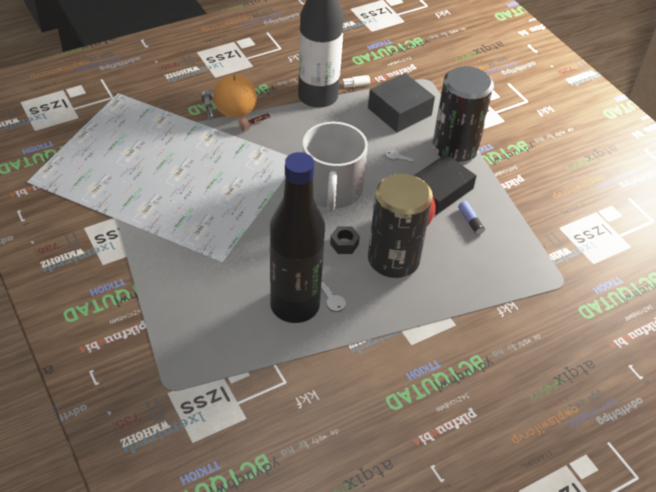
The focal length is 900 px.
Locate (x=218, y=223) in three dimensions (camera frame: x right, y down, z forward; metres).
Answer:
(-0.141, -0.029, 1.159)

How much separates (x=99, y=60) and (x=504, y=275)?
697 mm

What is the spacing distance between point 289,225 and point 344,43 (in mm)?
571

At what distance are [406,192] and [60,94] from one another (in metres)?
0.575

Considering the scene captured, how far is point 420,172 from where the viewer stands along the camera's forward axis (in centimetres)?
120.1

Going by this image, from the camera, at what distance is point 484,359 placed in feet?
3.410

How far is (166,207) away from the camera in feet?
3.850

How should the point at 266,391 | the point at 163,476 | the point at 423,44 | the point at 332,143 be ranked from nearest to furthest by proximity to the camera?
the point at 163,476 → the point at 266,391 → the point at 332,143 → the point at 423,44

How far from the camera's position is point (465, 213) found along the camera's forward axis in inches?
46.32

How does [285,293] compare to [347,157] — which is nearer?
[285,293]

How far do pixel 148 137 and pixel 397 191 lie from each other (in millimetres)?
408

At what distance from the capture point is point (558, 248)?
116.0cm

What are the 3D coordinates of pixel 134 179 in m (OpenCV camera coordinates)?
(-0.259, -0.088, 1.203)

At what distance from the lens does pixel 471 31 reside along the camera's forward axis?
4.812ft

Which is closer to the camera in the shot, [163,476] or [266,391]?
[163,476]

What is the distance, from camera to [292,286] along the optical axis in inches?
39.70

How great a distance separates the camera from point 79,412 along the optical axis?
38.15 inches
